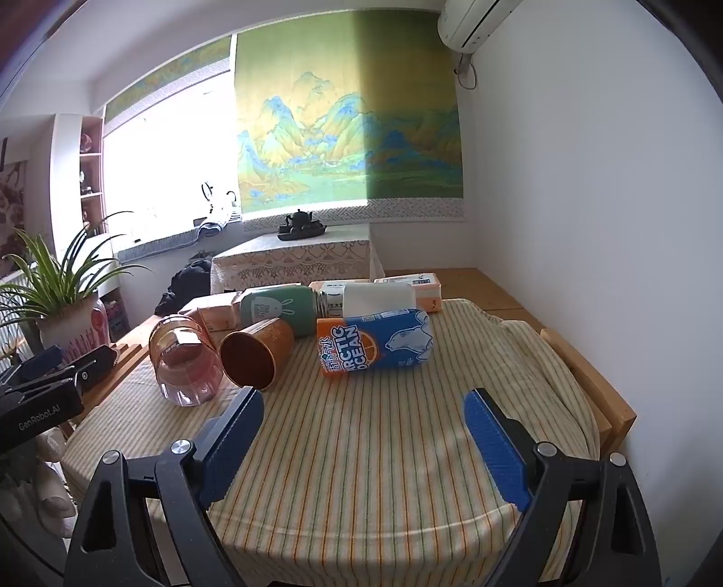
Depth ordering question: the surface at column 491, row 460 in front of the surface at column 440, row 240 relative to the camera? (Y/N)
Y
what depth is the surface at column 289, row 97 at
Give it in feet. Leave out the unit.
4.4
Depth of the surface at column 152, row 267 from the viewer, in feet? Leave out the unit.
5.9
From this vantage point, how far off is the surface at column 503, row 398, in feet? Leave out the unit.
0.8
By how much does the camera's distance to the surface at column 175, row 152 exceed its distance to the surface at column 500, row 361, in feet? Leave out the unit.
4.3
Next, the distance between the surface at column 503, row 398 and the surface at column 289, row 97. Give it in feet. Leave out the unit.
6.3
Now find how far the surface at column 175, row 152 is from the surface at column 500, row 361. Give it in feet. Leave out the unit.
8.3
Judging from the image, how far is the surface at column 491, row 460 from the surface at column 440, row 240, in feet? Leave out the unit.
5.9
